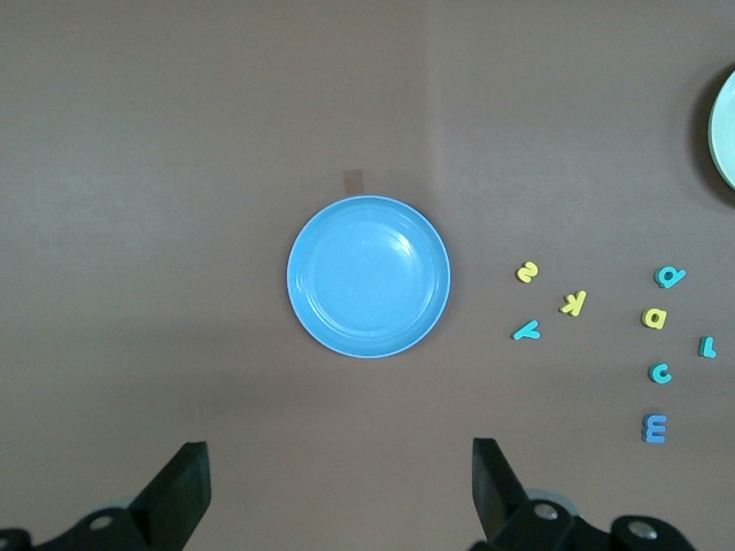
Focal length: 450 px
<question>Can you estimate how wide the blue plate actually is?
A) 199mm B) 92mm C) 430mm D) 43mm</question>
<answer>A) 199mm</answer>
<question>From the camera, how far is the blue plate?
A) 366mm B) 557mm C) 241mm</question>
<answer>B) 557mm</answer>
